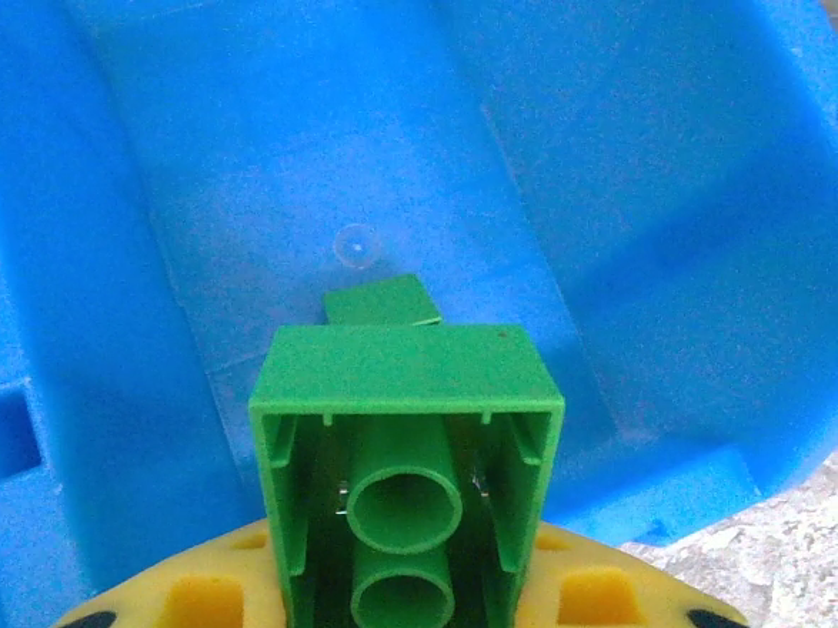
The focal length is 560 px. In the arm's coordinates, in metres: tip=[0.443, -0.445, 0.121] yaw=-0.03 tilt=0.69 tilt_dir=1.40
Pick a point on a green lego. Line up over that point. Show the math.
Green lego: at (407, 428)
Going straight down, the gripper lands at: (396, 554)
Gap right in the image ≈ -0.002 m
Gap up in the image ≈ 0.018 m
Image right, in the arm's axes = (cos(yaw), sin(yaw)) = (cos(-0.03), sin(-0.03)) = (1.000, -0.030)
Image up, in the arm's axes = (-sin(yaw), cos(yaw)) = (0.030, 1.000)
Move = gap right · image right + gap up · image up = -0.002 · (1.000, -0.030) + 0.018 · (0.030, 1.000) = (-0.001, 0.018) m
Goal = tip + move = (0.443, -0.445) + (-0.001, 0.018) = (0.442, -0.427) m
Distance to move = √((-0.001)² + 0.018²) = 0.018 m
Lined up already (within 0.02 m)? 0.018 < 0.02, so yes
